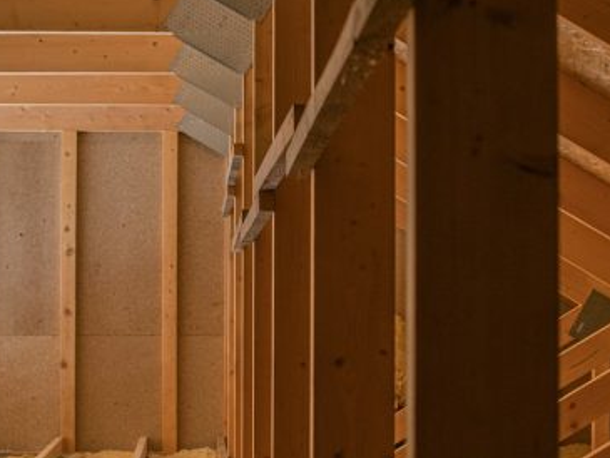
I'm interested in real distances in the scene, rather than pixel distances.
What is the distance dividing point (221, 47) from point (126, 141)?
3063 mm

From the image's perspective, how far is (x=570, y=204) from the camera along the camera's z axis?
163 inches

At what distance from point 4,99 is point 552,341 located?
566 cm

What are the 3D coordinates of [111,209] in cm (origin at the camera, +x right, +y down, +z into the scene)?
(-136, -13, 694)

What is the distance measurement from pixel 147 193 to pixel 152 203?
0.08m

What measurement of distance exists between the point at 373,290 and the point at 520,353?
816 millimetres

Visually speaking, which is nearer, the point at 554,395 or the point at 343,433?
the point at 554,395

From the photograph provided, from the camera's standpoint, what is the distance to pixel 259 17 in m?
3.12

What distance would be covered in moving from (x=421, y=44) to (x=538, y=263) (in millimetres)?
220

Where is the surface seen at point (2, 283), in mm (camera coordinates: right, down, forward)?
(-2110, 379, 6821)

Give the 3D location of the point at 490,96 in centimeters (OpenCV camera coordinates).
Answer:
(16, -12, 91)

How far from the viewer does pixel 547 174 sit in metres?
0.91

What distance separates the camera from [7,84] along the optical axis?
20.4ft

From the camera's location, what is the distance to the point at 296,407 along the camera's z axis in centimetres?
226

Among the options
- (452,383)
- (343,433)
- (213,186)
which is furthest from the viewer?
(213,186)

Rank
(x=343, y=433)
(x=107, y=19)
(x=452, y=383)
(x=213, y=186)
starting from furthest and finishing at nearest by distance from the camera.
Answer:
(x=213, y=186) → (x=107, y=19) → (x=343, y=433) → (x=452, y=383)

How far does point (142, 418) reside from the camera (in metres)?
6.82

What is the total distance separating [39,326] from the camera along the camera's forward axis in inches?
269

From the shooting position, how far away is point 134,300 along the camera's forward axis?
6895mm

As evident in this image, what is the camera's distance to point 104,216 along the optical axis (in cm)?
693

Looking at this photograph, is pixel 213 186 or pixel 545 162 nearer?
pixel 545 162

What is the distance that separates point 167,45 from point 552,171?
457 centimetres

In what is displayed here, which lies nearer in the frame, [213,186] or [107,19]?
[107,19]
